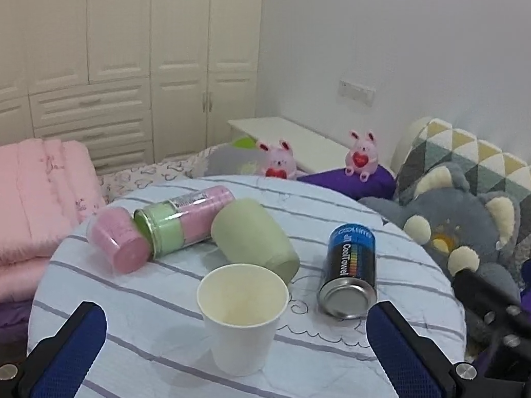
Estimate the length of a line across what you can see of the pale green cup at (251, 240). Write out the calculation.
True size ≈ 11.9 cm
Endpoints: (223, 208), (288, 283)
Size in pixels = √((288 − 223)² + (283 − 208)²) = 99 px
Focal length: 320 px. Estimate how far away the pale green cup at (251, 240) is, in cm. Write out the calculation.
Distance = focal length × true size / size in pixels = 320 × 11.9 / 99 = 38.5 cm
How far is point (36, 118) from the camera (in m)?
1.602
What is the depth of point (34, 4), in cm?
125.3
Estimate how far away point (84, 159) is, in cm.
130.0
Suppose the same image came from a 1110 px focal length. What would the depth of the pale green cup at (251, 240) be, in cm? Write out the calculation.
Distance = focal length × true size / size in pixels = 1110 × 11.9 / 99 = 133.4 cm
